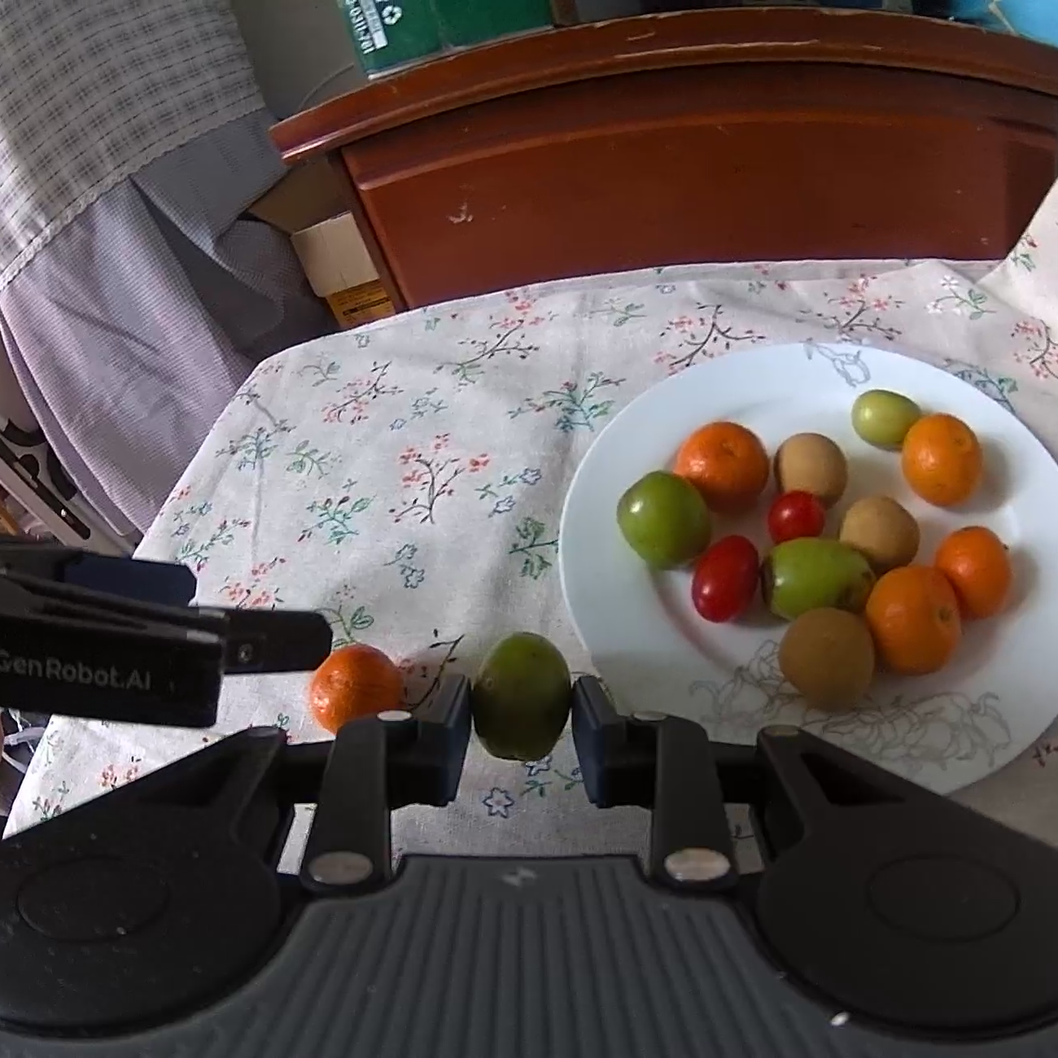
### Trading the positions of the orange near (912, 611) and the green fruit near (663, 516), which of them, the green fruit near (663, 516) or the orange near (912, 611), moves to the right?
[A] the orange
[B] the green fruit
B

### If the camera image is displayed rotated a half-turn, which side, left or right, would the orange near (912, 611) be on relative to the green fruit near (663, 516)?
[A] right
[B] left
B

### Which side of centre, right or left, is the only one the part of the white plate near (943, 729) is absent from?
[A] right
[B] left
B

